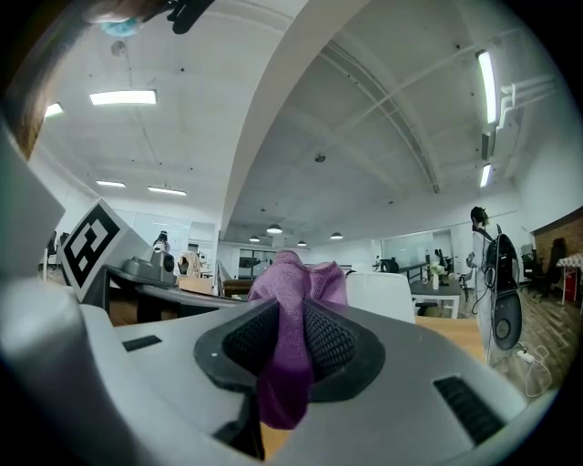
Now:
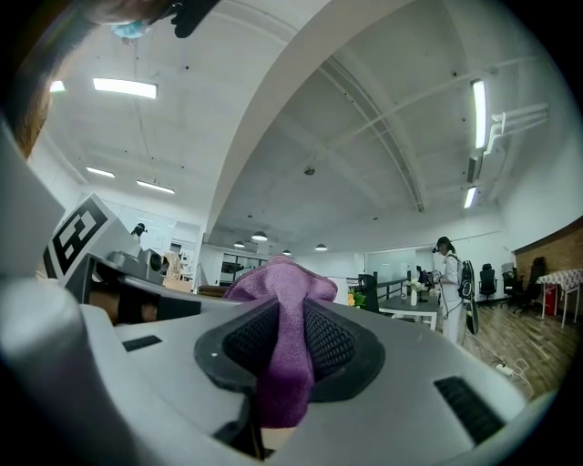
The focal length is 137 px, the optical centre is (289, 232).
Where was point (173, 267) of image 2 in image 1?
[193, 265]
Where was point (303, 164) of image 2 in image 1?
[313, 152]
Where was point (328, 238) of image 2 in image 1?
[343, 226]
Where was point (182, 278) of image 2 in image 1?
[202, 275]
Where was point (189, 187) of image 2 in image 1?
[200, 187]
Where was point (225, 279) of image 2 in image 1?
[243, 274]
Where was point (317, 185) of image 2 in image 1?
[328, 172]
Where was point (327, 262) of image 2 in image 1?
[343, 250]
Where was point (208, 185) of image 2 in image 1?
[218, 183]
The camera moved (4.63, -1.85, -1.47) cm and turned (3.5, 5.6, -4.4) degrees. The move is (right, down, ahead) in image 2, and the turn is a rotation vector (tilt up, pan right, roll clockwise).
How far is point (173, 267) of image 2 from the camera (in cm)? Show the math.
In image 1: (193, 265)
Lens distortion: too large to triangulate
Estimated depth ≈ 229.9 cm
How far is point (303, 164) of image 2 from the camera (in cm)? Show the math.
In image 1: (313, 152)
Lens distortion: too large to triangulate
Estimated depth ≈ 317.4 cm
